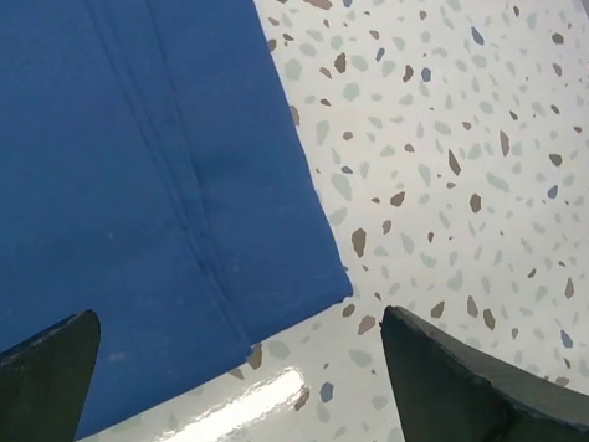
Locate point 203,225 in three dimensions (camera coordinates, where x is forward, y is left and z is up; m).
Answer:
(0.328, 0.062, -0.003)

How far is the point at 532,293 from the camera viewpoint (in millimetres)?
496

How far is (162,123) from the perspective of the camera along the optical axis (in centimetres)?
32.5

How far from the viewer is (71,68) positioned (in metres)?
0.30

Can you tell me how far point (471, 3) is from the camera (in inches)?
20.85

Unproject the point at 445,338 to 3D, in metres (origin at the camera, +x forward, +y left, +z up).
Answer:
(0.116, -0.036, -0.028)

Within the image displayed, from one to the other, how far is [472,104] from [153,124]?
33.5cm

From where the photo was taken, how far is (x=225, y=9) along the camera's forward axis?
364 mm

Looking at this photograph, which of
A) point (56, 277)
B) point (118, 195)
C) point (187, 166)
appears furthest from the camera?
point (187, 166)

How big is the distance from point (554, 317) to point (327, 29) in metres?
0.36

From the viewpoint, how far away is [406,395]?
125mm

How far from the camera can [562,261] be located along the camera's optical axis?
0.52 meters

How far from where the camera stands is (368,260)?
1.383 ft

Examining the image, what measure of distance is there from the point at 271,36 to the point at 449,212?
9.05 inches

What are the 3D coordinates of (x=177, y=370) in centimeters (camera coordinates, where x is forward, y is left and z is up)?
(28.9, 7.2, -9.1)

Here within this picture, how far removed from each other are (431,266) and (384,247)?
2.07 inches

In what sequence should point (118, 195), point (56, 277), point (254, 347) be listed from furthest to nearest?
point (254, 347)
point (118, 195)
point (56, 277)

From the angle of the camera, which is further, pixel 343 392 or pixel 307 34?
pixel 307 34

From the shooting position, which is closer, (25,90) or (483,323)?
(25,90)

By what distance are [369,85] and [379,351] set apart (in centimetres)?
24.0

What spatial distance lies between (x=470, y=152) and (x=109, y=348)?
383mm

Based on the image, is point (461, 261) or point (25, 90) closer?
point (25, 90)

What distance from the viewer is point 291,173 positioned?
1.237 feet
